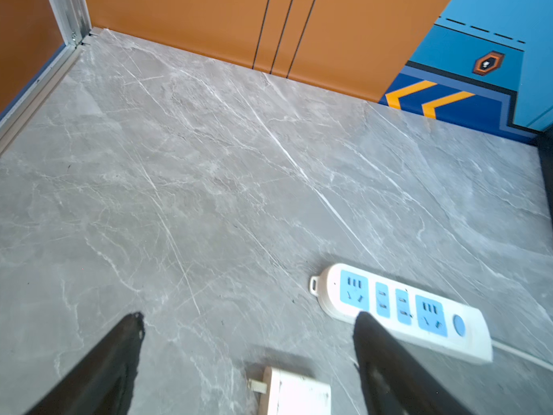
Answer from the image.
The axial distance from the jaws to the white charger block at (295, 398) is 6.3 centimetres.
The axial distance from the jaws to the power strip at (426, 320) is 13.1 centimetres.
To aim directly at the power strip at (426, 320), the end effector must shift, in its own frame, down.
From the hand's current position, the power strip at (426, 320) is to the right.
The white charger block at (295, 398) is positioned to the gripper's right.
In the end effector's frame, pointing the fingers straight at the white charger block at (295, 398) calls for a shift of 4.0 centimetres right and 17.8 centimetres down.
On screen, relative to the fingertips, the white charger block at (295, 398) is lower.
